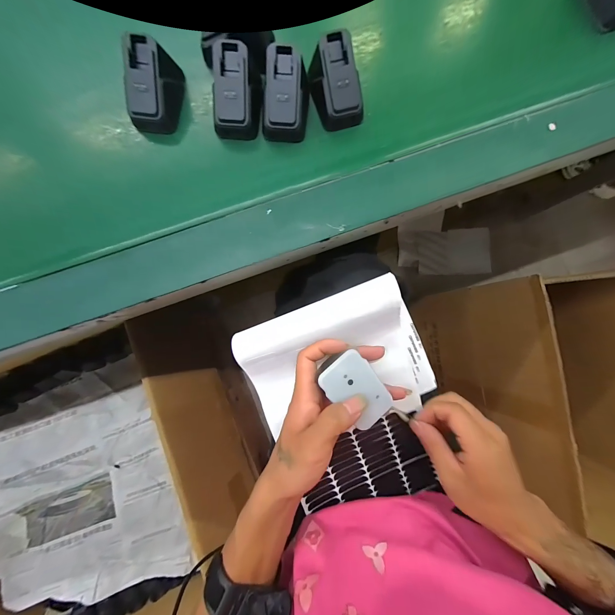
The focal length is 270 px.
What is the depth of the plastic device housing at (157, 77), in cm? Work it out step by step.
Endpoints: (149, 36), (153, 134)
Actual size ≈ 9.1 cm
Size in pixels = √((153 − 149)² + (134 − 36)²) = 98 px
Depth = focal length × actual size / size in pixels = 270 × 9.1 / 98 = 25.1 cm
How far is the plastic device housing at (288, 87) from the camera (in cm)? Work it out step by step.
Endpoints: (289, 46), (284, 142)
Actual size ≈ 9.0 cm
Size in pixels = √((289 − 284)² + (142 − 46)²) = 96 px
Depth = focal length × actual size / size in pixels = 270 × 9.0 / 96 = 25.3 cm
